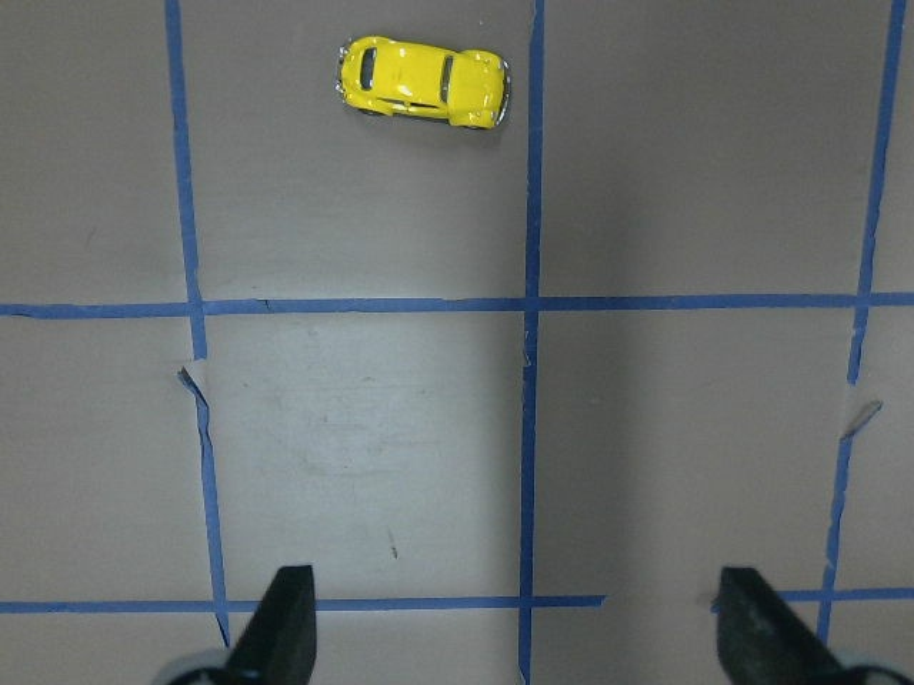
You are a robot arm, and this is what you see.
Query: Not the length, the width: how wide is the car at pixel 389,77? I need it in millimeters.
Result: 43 mm
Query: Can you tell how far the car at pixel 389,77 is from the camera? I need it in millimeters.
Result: The depth is 422 mm.
